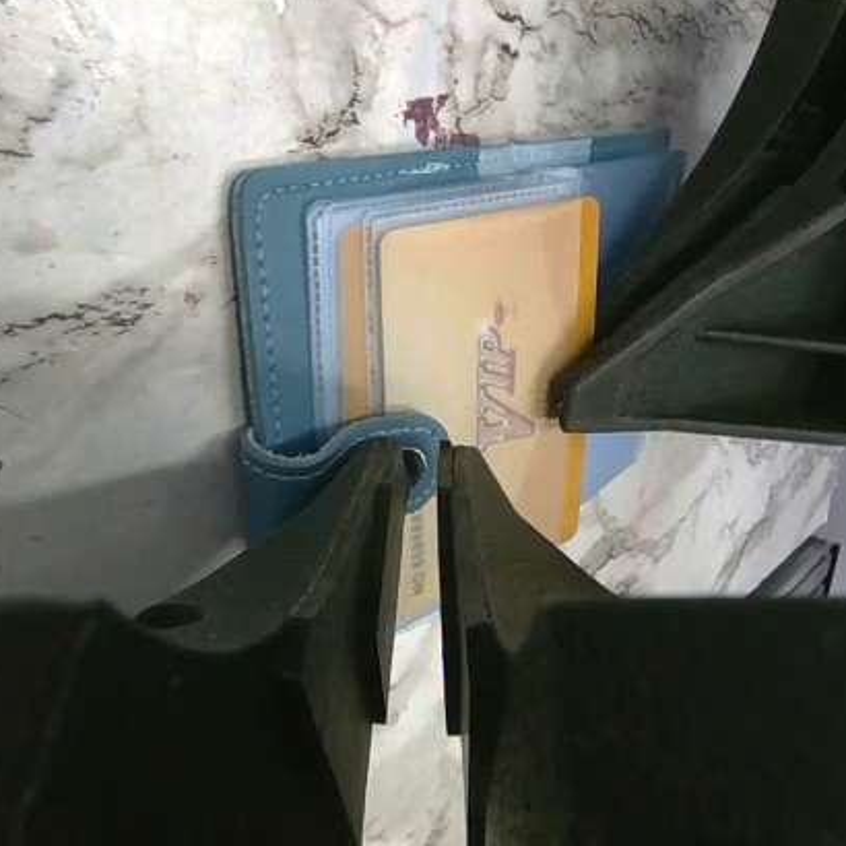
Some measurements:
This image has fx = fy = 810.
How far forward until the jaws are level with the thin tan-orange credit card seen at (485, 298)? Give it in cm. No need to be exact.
The fingertips would come level with the thin tan-orange credit card seen at (485, 298) after a forward move of 4cm.
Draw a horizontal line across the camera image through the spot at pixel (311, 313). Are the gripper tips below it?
Yes.
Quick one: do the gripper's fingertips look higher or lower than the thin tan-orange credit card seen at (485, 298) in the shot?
The gripper's fingertips are lower in the shot.
